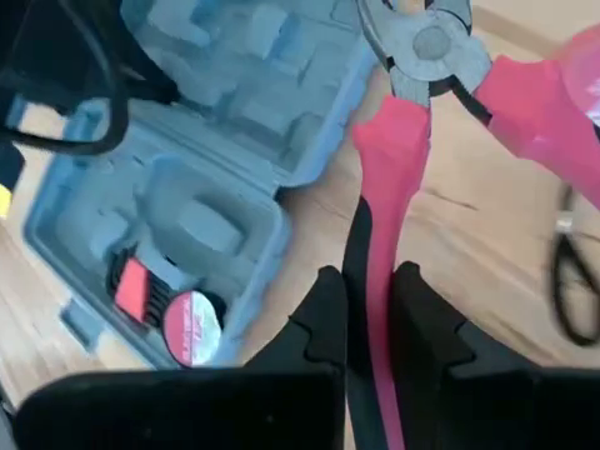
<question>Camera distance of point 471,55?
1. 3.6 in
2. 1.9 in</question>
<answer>1</answer>
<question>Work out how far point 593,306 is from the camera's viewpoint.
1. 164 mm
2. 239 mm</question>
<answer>1</answer>
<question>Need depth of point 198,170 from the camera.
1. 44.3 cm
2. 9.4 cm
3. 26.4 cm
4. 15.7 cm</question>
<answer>3</answer>
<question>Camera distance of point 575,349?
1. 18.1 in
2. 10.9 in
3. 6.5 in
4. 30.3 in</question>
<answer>3</answer>
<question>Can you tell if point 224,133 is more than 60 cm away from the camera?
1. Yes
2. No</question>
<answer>2</answer>
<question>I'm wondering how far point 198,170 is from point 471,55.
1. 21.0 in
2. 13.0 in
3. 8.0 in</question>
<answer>3</answer>
